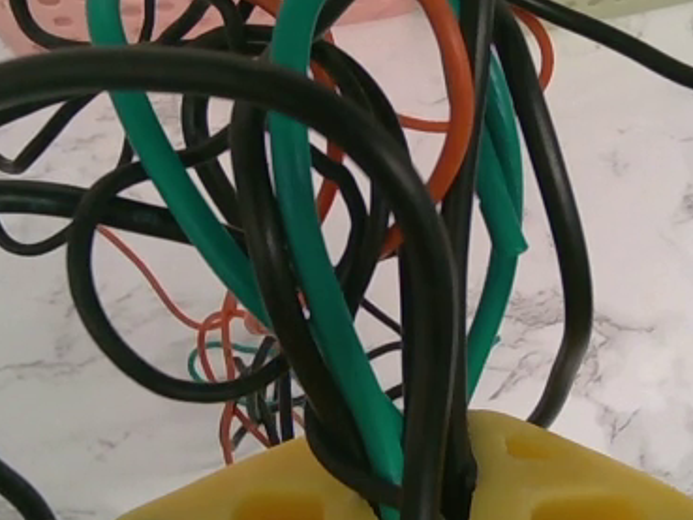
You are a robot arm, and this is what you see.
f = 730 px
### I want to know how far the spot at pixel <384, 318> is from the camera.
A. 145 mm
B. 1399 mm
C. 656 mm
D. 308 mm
D.

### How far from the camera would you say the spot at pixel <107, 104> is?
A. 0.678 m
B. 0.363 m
B.

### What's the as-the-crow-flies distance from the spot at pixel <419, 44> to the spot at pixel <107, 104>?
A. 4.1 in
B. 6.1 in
B.

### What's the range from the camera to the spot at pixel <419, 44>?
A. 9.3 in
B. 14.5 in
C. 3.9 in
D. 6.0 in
B.

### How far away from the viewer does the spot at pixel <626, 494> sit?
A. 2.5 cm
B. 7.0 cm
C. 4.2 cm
B.

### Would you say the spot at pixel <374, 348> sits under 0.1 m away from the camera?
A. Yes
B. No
B.

